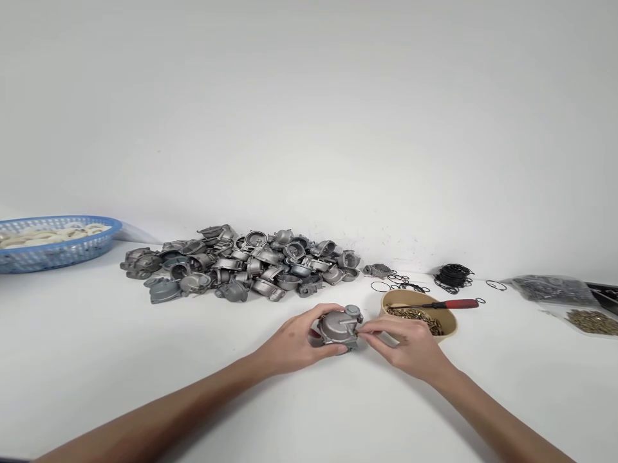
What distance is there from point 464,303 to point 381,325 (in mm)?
235

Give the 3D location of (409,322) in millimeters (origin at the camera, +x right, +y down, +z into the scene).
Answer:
(144, 171, 272)

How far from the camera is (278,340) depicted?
0.29 meters

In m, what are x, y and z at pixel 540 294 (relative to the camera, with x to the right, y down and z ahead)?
(0.669, 0.239, 0.515)

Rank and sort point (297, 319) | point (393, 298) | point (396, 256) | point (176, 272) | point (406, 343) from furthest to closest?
1. point (396, 256)
2. point (176, 272)
3. point (393, 298)
4. point (297, 319)
5. point (406, 343)

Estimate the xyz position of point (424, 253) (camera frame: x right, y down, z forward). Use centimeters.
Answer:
(36.4, 9.2, 59.5)

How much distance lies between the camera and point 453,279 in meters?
0.55

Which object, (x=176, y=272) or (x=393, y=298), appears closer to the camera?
(x=393, y=298)

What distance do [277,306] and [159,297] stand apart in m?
0.24

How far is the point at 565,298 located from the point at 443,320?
1.436 feet

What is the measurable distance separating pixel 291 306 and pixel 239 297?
0.11m

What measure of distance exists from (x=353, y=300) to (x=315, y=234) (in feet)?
0.87

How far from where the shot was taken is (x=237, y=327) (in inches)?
15.40

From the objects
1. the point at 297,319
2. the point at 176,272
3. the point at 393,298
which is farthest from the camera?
the point at 176,272

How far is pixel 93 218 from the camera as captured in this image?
673 millimetres

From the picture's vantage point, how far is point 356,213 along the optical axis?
575 millimetres

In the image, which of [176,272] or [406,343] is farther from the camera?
[176,272]

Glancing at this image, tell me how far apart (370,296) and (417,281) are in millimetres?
203

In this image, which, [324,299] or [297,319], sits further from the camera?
[324,299]

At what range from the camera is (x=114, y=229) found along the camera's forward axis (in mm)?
628

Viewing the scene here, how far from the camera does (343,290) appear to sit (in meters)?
0.51

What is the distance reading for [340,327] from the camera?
0.31m

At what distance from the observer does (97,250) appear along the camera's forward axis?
596 millimetres
